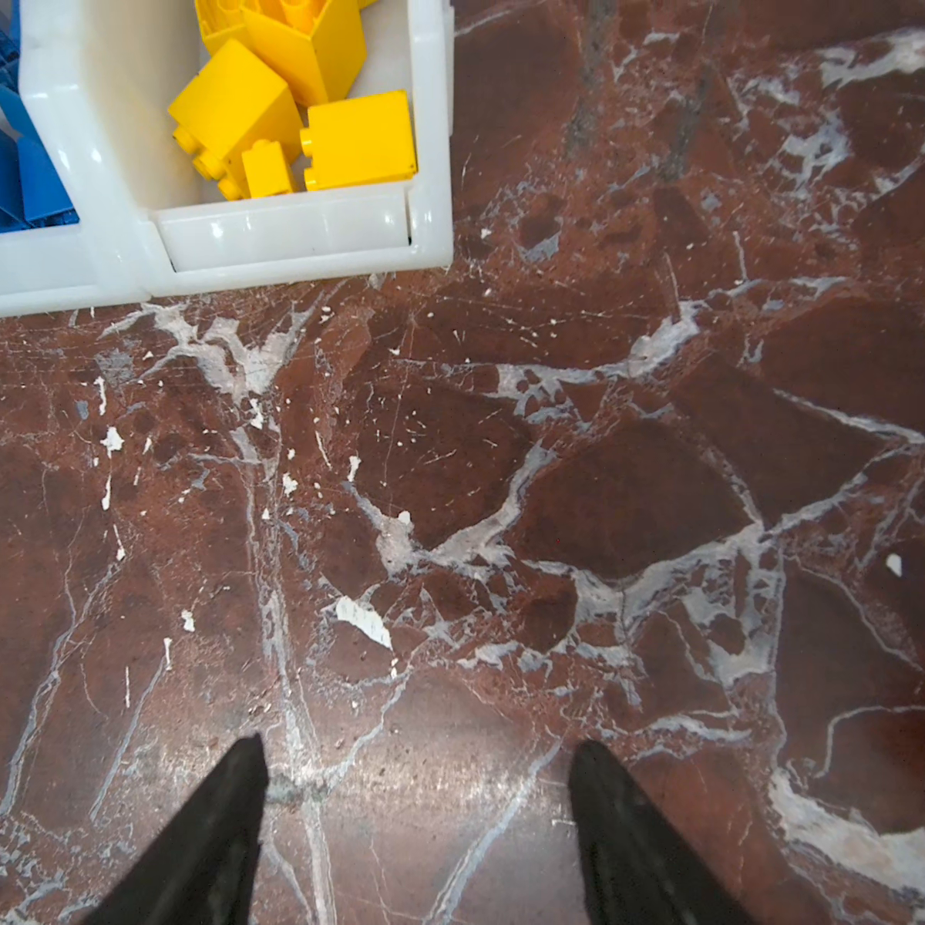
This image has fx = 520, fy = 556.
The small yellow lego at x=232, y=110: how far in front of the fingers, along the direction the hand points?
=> Around 7.1 in to go.
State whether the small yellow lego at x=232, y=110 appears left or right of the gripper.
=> Confirmed: left.
